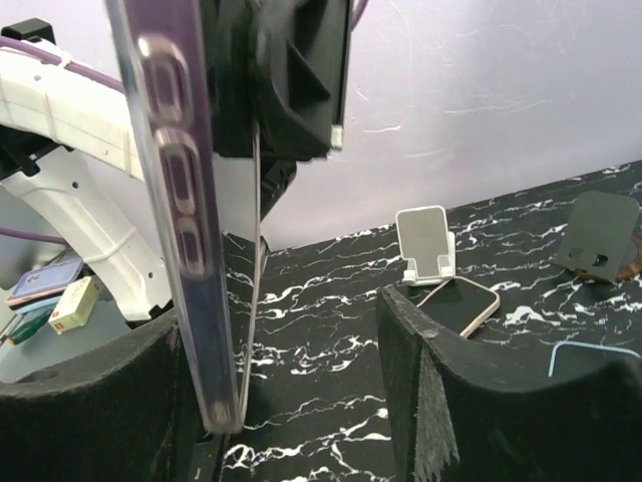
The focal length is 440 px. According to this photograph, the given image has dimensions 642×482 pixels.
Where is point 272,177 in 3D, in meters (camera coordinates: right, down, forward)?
(-0.035, -0.045, 0.311)

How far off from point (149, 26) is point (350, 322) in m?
0.551

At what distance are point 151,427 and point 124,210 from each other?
0.799m

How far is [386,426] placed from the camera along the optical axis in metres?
0.446

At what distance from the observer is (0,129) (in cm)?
36.5

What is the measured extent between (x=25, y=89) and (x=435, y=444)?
37.3 cm

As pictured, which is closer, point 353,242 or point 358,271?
point 358,271

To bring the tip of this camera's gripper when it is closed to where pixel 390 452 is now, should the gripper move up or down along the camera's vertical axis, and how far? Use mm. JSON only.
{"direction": "down", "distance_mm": 187}

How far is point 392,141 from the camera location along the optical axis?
0.713 metres

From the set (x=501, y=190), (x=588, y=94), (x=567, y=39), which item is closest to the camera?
(x=567, y=39)

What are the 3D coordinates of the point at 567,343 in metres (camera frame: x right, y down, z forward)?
(0.254, 0.106, 0.445)

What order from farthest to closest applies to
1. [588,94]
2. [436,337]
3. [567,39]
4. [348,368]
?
[588,94] > [567,39] > [348,368] > [436,337]

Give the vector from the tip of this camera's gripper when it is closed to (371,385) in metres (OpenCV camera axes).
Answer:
(0.066, 0.145, 0.344)

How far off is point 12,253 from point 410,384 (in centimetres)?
108.8

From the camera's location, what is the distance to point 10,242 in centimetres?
92.1

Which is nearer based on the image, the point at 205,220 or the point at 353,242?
the point at 205,220

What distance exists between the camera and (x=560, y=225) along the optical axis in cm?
60.5

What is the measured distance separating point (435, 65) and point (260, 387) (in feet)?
1.691

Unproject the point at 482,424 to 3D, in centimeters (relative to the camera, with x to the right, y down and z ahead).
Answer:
(2.2, 2.5, 6.0)

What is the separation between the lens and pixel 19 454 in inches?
1.99

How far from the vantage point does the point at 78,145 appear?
1.110 ft

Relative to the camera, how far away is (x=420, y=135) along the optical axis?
70.6 centimetres

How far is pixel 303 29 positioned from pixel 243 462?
17.46 inches

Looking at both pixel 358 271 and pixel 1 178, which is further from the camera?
pixel 358 271

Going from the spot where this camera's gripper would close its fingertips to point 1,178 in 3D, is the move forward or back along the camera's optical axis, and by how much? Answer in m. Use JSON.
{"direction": "forward", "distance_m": 0.239}

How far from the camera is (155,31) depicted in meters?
0.051

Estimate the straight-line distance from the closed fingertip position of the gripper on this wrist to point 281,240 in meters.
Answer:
0.688
